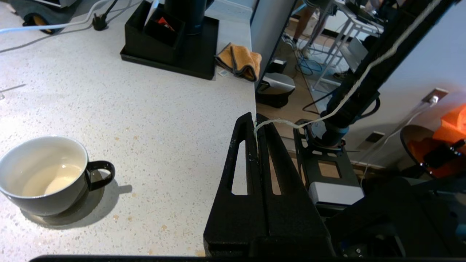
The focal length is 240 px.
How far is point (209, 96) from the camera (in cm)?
60.4
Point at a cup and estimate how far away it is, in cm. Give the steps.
Location: (47, 167)
Edges: (32, 139), (72, 204)
Apparent size = √((72 - 32)² + (204 - 139)²) = 76 px
Actual size ≈ 9.6 cm
Depth = focal length × actual size / apparent size = 240 × 9.6 / 76 = 30.3 cm
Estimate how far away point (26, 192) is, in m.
0.290
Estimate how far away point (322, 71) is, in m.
2.677
